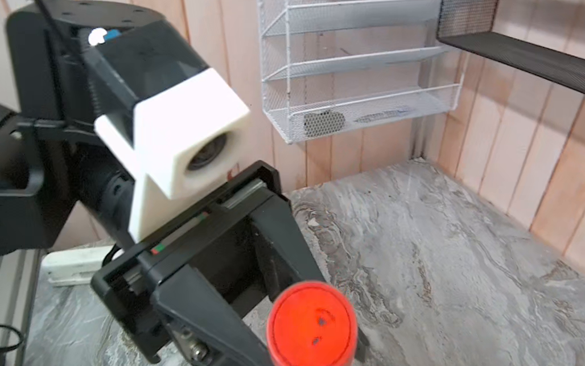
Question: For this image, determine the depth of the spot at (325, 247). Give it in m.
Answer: It's 0.589 meters away.

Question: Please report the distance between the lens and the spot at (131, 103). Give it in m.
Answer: About 0.132 meters.

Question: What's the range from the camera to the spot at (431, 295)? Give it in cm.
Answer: I'd estimate 49.7 centimeters.

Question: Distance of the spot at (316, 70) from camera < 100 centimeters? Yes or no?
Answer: yes

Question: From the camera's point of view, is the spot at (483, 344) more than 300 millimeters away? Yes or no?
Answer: yes

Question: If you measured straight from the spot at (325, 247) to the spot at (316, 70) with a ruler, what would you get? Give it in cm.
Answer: Estimated: 25.9 centimeters.

